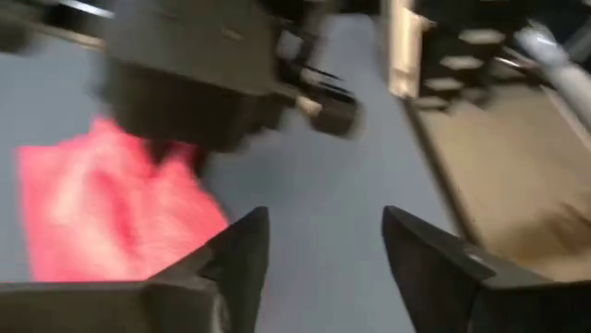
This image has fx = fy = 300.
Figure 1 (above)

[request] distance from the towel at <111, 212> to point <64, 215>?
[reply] 2.7 centimeters
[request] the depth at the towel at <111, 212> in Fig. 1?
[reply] 19.6 centimeters
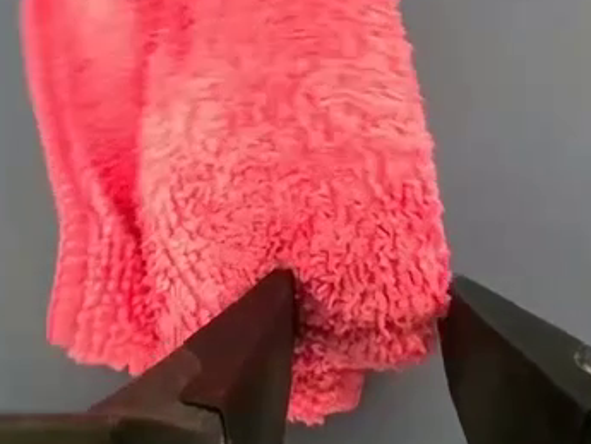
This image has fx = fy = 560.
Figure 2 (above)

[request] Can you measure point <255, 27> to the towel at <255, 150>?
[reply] 2.7 centimeters
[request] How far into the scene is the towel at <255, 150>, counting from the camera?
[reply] 11.0 centimeters
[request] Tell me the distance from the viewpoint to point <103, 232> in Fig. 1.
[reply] 18.8 centimeters
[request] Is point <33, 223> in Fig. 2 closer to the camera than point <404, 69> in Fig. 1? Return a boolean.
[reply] true
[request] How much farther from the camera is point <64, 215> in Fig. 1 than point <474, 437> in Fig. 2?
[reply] 10.2 centimeters
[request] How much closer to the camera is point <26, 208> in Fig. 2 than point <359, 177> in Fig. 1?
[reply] 11.4 centimeters
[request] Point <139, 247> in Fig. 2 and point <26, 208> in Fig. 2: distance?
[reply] 2.8 centimeters
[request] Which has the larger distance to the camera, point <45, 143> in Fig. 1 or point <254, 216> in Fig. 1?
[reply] point <45, 143> in Fig. 1
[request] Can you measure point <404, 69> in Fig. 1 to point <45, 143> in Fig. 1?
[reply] 29.5 centimeters
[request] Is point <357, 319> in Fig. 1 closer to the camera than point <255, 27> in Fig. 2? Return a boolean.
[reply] false
